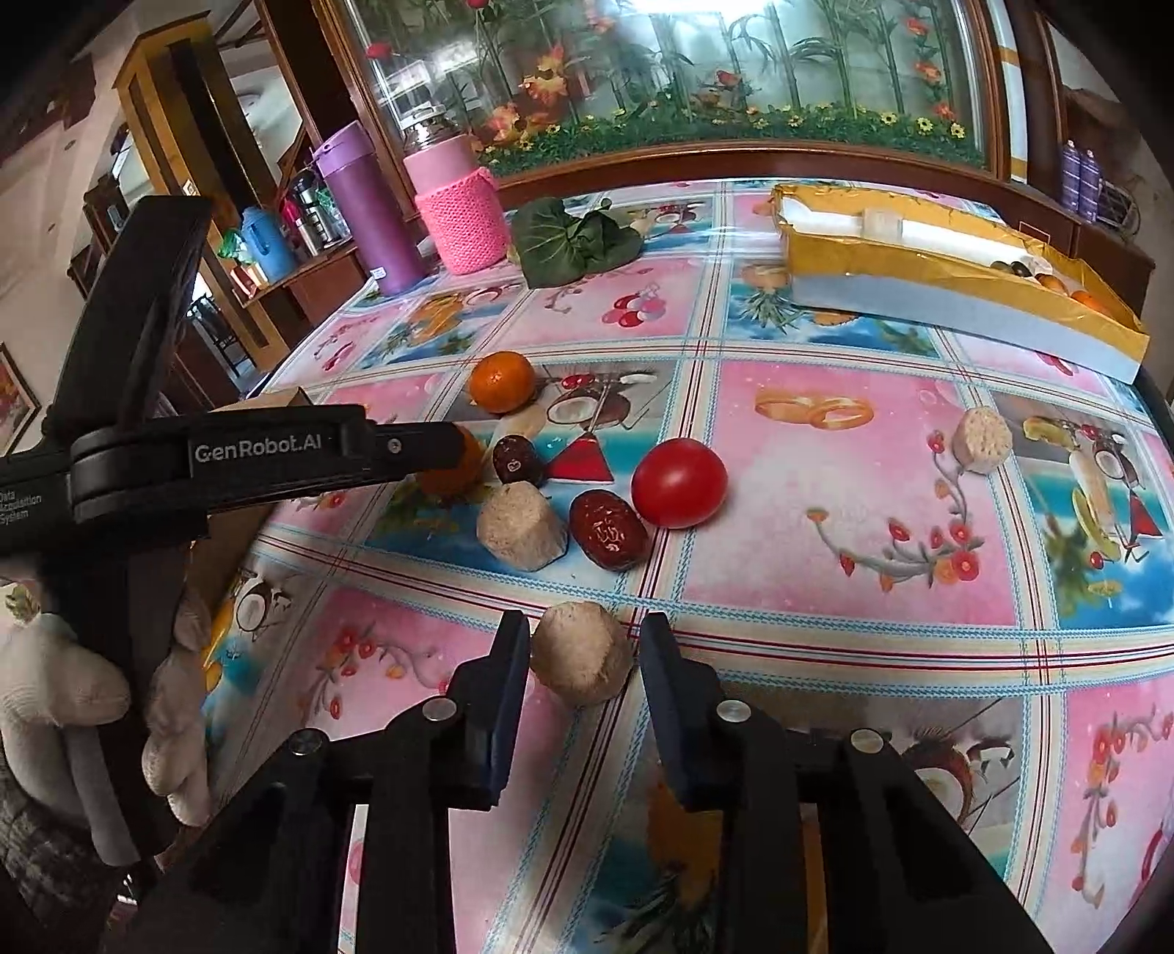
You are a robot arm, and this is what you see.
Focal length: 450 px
- How far should the jaws open to grab the tomato near (679,481)?
(A) 131mm
(B) 32mm
(C) 64mm
- B
- How far from the camera would you say the tomato near (679,481) is?
(A) 139mm
(B) 77mm
- A
